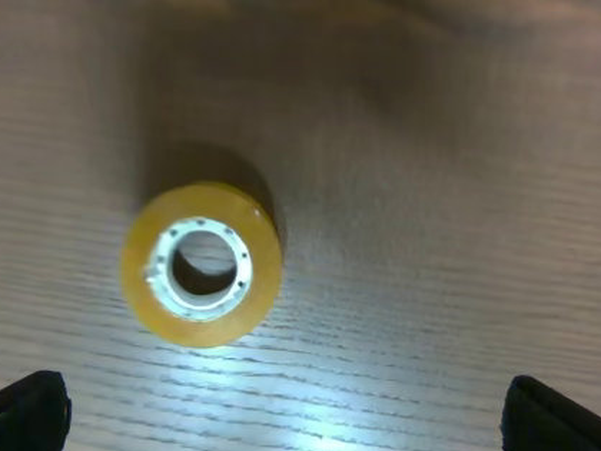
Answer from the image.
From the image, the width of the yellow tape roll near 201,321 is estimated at 0.053 m.
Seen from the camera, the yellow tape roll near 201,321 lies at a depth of 0.156 m.
